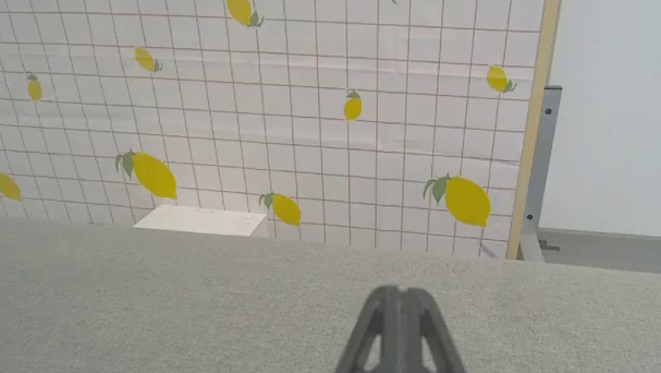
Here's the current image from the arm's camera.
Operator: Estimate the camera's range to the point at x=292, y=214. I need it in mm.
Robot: 934
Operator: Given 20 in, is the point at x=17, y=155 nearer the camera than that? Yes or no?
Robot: No
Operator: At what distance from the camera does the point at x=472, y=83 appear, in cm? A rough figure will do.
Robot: 77
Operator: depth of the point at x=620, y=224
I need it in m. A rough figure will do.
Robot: 0.95
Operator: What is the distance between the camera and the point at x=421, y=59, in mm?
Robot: 783
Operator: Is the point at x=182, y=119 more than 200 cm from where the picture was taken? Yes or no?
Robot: No
